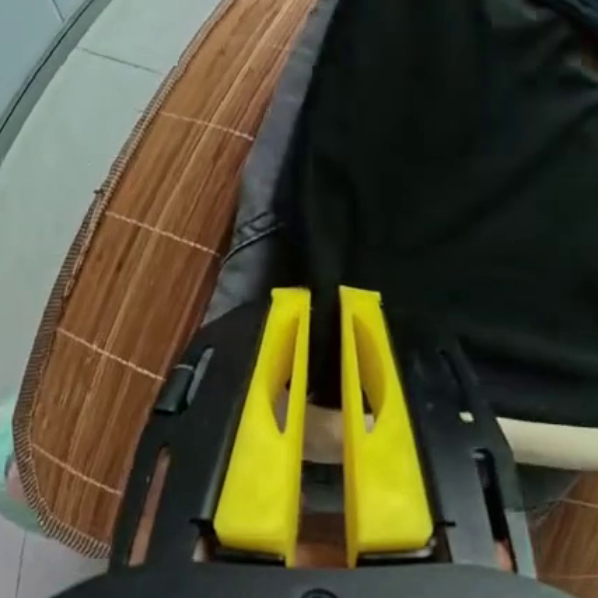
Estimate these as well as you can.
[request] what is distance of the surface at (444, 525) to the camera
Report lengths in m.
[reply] Looks like 0.060 m.
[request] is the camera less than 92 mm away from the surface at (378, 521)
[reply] yes
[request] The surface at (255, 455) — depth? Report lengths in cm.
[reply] 7.4 cm, roughly.
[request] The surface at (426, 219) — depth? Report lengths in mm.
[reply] It's roughly 170 mm from the lens.
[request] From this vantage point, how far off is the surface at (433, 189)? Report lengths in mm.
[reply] I'd say 168 mm.
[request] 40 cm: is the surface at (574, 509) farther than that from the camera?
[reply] no
